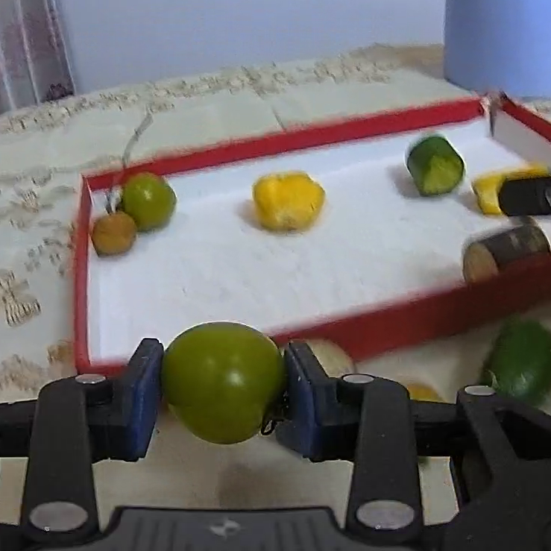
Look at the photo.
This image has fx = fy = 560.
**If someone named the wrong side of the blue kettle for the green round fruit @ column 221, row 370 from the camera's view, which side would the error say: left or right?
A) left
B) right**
B

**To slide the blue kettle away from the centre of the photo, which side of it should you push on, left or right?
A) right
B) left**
B

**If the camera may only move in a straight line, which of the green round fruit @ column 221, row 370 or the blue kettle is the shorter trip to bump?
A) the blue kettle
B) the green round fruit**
B

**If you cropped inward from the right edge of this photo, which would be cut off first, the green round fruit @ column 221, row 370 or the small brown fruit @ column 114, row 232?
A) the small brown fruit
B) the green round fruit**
B

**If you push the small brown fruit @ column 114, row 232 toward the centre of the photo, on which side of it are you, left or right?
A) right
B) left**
B

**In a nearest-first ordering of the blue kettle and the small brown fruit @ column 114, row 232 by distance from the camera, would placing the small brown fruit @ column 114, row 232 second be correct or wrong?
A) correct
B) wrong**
B

